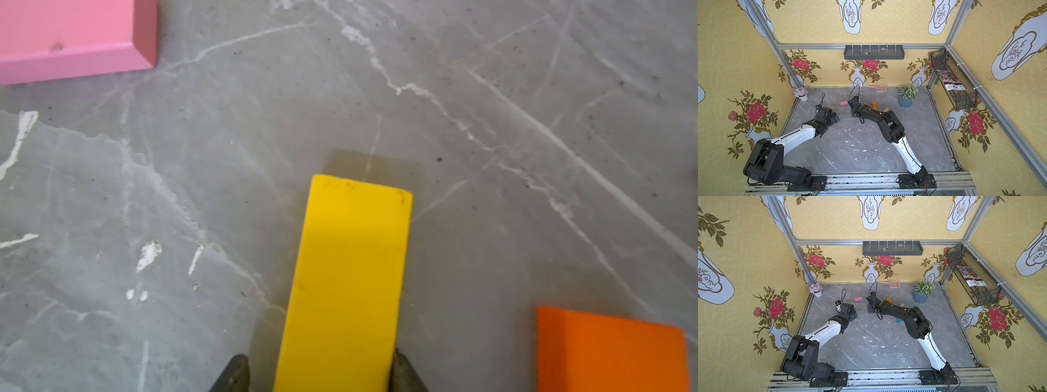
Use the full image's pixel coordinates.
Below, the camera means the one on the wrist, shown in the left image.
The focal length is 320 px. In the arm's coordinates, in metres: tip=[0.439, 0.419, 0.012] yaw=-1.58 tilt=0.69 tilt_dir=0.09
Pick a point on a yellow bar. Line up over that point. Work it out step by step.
Yellow bar: pixel (348, 273)
Going straight down, the gripper lands at: (311, 374)
Gap right in the picture ≈ 0.011 m
Gap up in the picture ≈ 0.027 m
Picture right, in the arm's axes = (cos(yaw), sin(yaw)) = (cos(-1.58), sin(-1.58)) = (-0.009, -1.000)
Picture up, in the arm's axes = (-sin(yaw), cos(yaw)) = (1.000, -0.009)
Move = gap right · picture right + gap up · picture up = 0.011 · (-0.009, -1.000) + 0.027 · (1.000, -0.009) = (0.027, -0.011) m
Target = tip + move = (0.439, 0.419) + (0.027, -0.011) = (0.466, 0.408) m
Length of the move = √(0.027² + (-0.011)²) = 0.029 m
Already lined up (within 0.02 m)? 0.029 ≥ 0.02, so no
